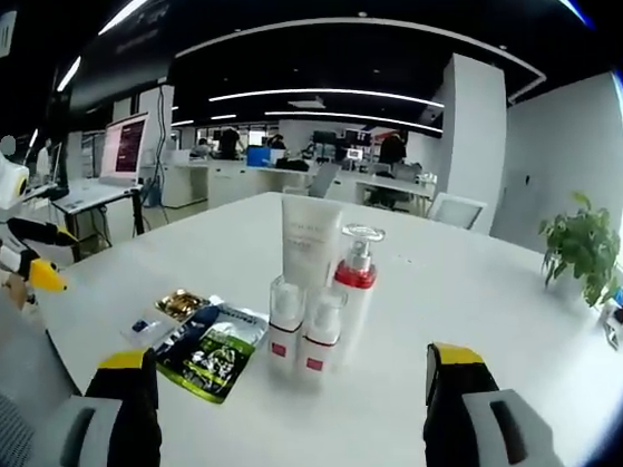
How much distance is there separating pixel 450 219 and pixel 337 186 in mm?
1367

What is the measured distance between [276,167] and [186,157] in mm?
1679

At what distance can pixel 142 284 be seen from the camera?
0.349m

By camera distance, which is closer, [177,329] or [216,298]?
[177,329]

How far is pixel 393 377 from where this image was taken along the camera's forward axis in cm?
23.6

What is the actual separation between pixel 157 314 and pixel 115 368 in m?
0.280

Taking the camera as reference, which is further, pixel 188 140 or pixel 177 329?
pixel 188 140

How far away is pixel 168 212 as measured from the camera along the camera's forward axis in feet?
10.268

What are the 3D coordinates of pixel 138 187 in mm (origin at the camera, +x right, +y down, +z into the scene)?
(-522, -149, 570)

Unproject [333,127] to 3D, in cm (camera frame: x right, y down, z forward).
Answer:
(57.7, -257.7, 532.8)

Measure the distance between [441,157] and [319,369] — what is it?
3.200 meters

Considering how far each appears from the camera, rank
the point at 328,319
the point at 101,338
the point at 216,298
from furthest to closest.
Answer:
the point at 216,298
the point at 101,338
the point at 328,319

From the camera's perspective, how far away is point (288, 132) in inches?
217.61

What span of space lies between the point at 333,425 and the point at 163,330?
0.825 ft

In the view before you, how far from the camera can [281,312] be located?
196 mm

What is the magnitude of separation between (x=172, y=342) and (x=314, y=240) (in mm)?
226

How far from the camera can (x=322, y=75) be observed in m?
3.827

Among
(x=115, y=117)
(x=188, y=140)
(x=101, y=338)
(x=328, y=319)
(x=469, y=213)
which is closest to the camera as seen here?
(x=328, y=319)

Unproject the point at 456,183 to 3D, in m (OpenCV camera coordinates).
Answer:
(1.697, -0.599, 2.337)

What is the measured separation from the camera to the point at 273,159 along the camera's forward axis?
2973 millimetres

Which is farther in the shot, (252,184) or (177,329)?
(252,184)

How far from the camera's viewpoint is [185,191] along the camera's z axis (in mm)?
3379

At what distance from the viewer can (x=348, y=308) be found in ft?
0.704
